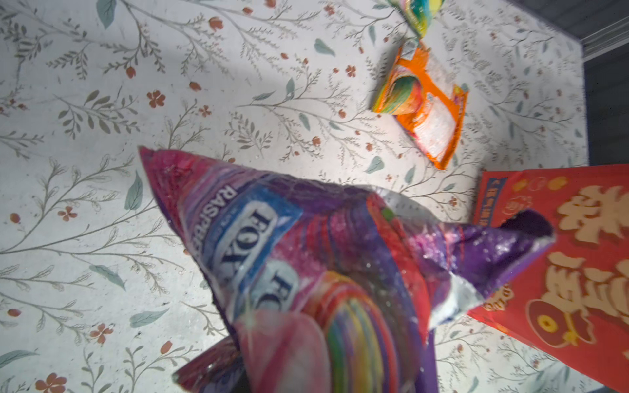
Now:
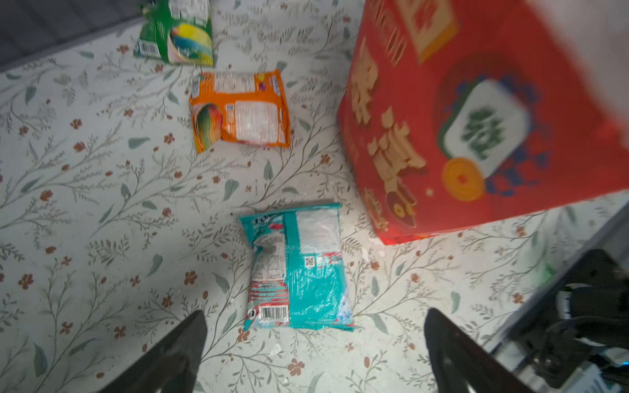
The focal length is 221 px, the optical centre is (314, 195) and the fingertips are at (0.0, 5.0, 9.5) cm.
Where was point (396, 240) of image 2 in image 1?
[483, 320]
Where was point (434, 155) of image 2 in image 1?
out of view
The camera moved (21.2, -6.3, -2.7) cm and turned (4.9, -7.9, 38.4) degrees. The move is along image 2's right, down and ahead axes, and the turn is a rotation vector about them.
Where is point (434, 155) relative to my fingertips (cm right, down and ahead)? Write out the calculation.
In image 1: out of view, so can't triangulate
Depth ≈ 14.8 cm
Right of the camera = (x - centre x) · depth / focal length = (434 - 314) · 14.8 / 221 = 8.0 cm
Down from the camera = (y - centre y) · depth / focal length = (155 - 195) · 14.8 / 221 = -2.7 cm
Offset = (right, down, depth) - fingertips = (8.0, -2.7, 14.8) - (0.0, 5.0, 9.5) = (8.0, -7.7, 5.3) cm
Would closing now pinch that exact spot? no
